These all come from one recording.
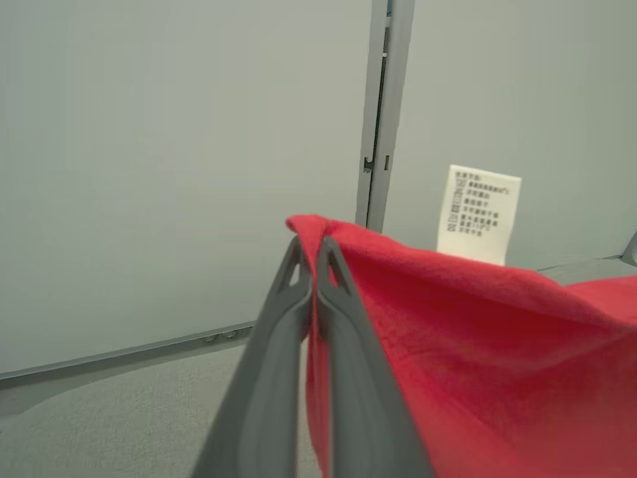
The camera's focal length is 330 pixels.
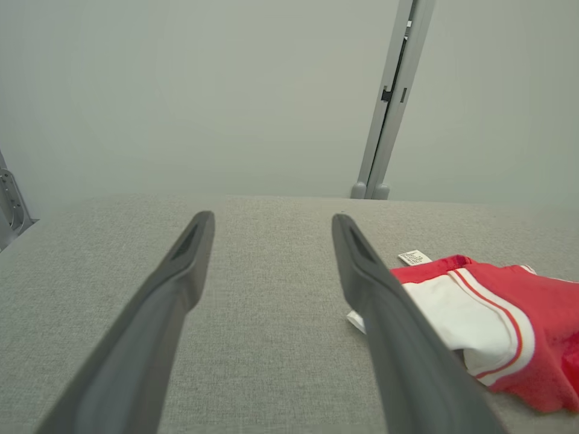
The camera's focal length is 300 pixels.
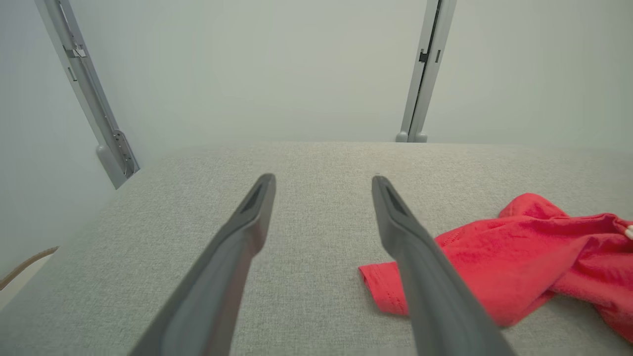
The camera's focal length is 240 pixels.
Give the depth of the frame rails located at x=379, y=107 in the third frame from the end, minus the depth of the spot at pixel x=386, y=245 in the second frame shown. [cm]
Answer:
27.7 centimetres
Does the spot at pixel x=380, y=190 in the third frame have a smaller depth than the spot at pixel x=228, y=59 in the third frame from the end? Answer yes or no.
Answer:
Yes
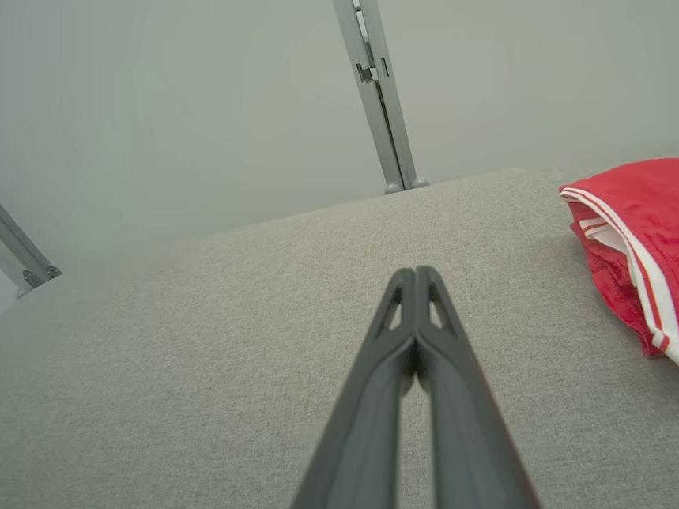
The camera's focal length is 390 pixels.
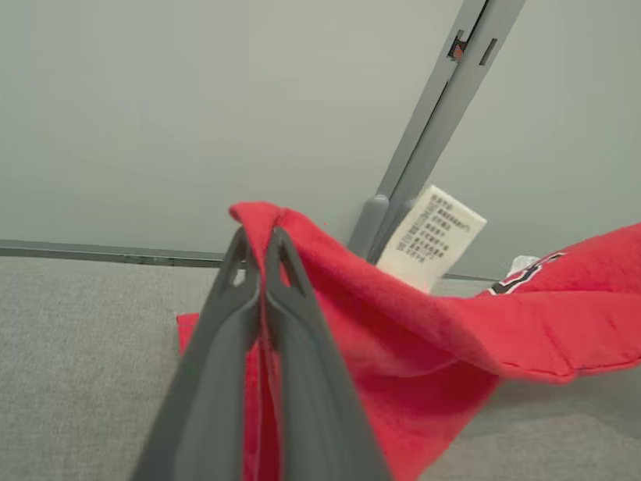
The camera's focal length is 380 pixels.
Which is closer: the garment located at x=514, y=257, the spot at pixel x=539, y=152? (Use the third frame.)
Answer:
The garment located at x=514, y=257
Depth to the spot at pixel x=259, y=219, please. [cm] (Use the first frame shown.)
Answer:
Roughly 70.8 centimetres
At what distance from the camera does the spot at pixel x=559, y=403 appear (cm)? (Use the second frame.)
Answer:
Roughly 21.5 centimetres
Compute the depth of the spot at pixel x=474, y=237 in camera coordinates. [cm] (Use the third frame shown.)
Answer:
Roughly 23.5 centimetres
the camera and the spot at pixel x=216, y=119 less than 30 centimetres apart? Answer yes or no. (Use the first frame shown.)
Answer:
No
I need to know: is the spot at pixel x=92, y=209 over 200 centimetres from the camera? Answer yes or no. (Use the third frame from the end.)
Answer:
No
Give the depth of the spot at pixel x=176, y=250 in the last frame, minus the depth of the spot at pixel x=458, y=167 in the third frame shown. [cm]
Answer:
24.5 centimetres
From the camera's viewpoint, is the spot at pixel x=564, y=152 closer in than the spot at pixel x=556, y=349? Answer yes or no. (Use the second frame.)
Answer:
No
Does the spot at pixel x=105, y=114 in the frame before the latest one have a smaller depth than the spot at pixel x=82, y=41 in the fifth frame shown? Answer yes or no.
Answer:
No
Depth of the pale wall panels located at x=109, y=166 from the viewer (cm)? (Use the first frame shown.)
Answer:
Roughly 55.5 centimetres
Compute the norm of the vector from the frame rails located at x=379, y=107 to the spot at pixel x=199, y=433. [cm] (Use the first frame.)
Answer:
Roughly 62.4 centimetres
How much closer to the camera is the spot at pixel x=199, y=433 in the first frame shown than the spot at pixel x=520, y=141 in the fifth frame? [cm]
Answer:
25.7 centimetres
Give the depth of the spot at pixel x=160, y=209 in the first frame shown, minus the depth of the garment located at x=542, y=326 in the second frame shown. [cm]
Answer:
41.4 centimetres
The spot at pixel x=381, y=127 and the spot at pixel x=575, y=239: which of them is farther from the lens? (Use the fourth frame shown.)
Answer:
The spot at pixel x=381, y=127
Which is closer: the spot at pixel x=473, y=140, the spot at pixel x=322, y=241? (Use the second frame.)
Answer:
The spot at pixel x=322, y=241
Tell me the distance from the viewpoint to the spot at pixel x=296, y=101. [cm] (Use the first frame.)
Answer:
Roughly 58.9 centimetres
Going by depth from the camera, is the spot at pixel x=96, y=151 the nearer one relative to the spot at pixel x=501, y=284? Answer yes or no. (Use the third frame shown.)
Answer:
No
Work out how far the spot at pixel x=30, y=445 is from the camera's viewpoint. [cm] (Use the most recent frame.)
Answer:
Roughly 15.4 centimetres
